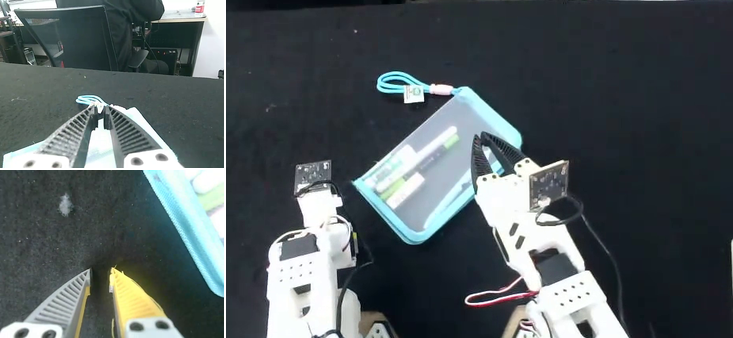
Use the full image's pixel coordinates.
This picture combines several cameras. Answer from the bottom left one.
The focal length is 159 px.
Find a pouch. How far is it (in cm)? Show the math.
Location: (185, 226)
Edge pixels: (180, 235), (209, 218)
Size in pixels = √((209 - 180)² + (235 - 218)²) = 34 px
Actual size ≈ 2.2 cm
Depth = focal length · actual size / size in pixels = 159 · 2.2 / 34 = 10.3 cm
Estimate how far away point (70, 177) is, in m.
0.10
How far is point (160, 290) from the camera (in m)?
0.12
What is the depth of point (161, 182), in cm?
9.4
